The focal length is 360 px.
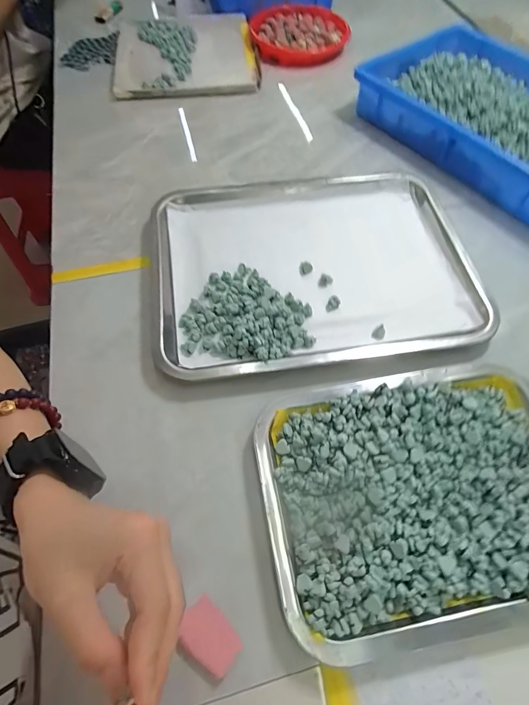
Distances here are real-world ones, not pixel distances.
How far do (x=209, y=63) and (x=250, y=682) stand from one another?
918mm

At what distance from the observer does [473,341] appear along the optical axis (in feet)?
1.198

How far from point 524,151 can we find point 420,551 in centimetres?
51.5

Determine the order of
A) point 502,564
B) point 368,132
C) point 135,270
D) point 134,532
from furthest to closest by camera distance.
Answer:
point 368,132
point 135,270
point 502,564
point 134,532

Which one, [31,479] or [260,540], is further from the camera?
[260,540]

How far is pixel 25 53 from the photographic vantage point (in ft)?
2.877

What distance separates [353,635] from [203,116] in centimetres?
67.4

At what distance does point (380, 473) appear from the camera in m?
0.292

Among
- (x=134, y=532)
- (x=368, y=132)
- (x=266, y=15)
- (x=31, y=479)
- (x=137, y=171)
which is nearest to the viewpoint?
(x=134, y=532)

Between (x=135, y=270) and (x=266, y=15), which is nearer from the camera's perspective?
(x=135, y=270)

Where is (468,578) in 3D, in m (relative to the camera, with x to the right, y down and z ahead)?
(0.145, 0.162, 0.260)

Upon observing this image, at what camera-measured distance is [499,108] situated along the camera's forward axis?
49.2cm

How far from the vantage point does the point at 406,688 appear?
0.243m

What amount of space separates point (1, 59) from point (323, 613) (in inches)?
46.79

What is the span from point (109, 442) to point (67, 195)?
1.148 ft

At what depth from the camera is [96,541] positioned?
0.636 feet

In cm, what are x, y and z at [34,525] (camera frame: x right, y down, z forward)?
(-13.0, 9.8, 20.6)

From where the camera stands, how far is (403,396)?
32.4 cm

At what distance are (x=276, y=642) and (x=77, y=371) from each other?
284mm

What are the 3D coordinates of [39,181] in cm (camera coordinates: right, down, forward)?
(-62.8, -47.8, 101.8)

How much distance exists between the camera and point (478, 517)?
28.9 centimetres

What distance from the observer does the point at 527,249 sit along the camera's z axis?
45.4 cm

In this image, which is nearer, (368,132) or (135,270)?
(135,270)
